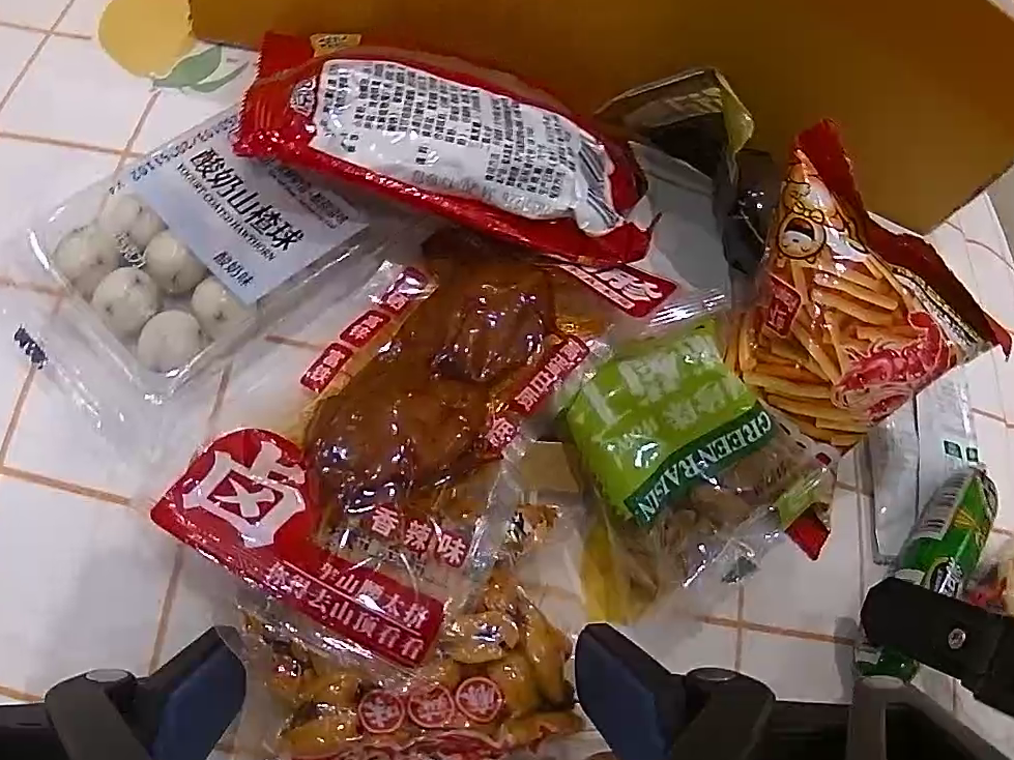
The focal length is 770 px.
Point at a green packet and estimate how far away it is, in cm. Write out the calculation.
Position in the image: (662, 416)
Endpoints: (622, 350), (702, 481)
Span in pixels = sqrt((702 - 622)**2 + (481 - 350)**2) = 153 px
Physical span ~ 3.5 cm
Distance = focal length * physical span / span in pixels = 770 * 3.5 / 153 = 17.6 cm
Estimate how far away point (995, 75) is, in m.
0.172
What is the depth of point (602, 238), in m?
0.184
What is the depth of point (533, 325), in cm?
17.9
